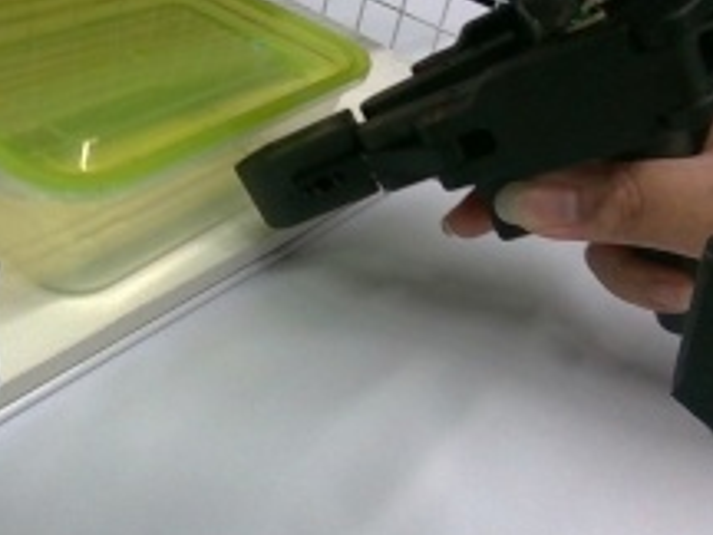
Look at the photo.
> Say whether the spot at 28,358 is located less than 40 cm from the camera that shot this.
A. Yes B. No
A. Yes
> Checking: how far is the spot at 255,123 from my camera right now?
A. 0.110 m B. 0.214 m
B. 0.214 m
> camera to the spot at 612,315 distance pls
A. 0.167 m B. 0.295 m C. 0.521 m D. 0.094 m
B. 0.295 m
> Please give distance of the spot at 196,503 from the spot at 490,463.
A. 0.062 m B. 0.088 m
B. 0.088 m
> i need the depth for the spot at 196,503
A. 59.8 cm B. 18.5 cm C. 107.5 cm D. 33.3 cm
B. 18.5 cm
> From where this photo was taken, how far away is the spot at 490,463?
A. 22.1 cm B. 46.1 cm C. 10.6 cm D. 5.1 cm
A. 22.1 cm
